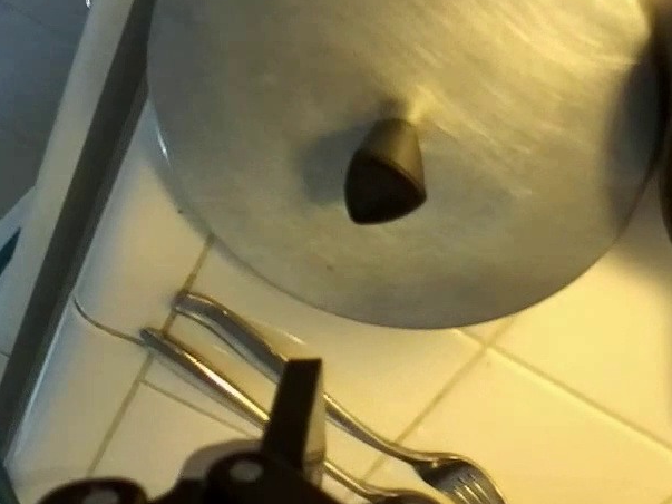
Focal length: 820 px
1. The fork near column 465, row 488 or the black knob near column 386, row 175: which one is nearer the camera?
the black knob
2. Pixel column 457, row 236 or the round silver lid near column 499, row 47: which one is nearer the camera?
the round silver lid near column 499, row 47
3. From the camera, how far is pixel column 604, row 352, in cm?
approx. 30.2 cm
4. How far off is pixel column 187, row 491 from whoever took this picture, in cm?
approx. 11.9 cm
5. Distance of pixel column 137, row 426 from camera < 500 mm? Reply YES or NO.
YES
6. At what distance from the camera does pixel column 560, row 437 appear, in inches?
approx. 13.0 in
